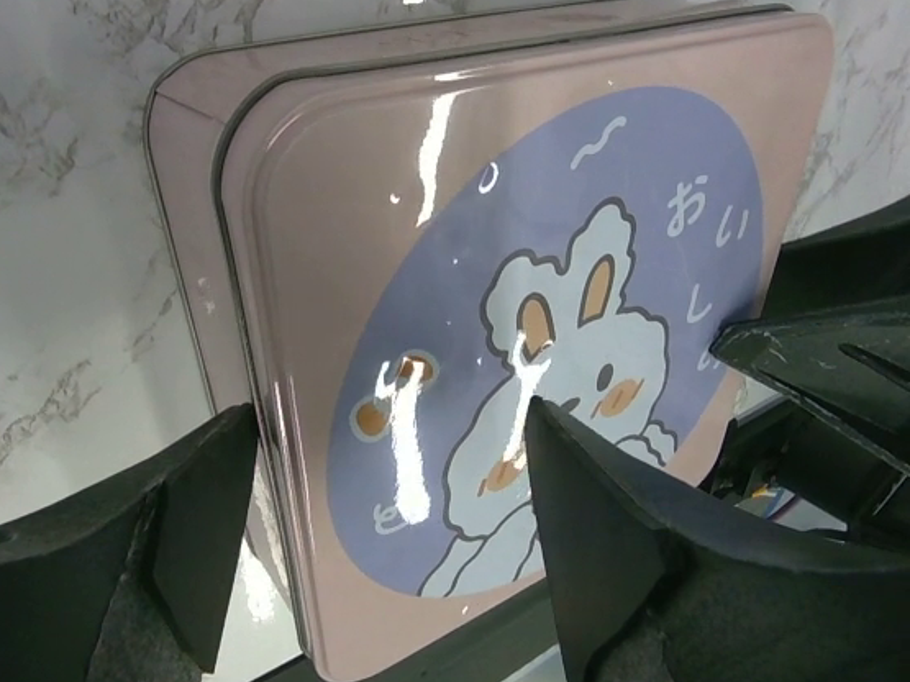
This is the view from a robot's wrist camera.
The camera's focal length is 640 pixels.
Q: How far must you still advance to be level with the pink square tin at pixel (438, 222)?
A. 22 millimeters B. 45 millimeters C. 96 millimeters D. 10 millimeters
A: A
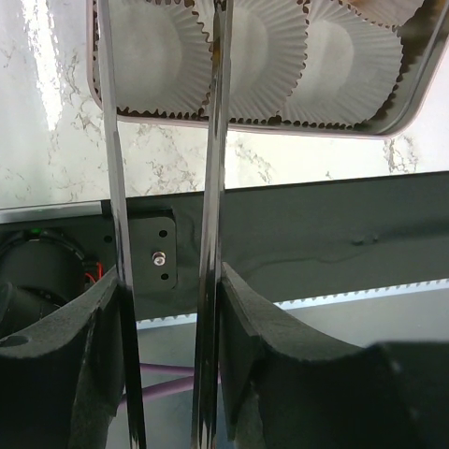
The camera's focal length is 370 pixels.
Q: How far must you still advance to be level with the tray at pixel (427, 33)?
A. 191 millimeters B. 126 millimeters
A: B
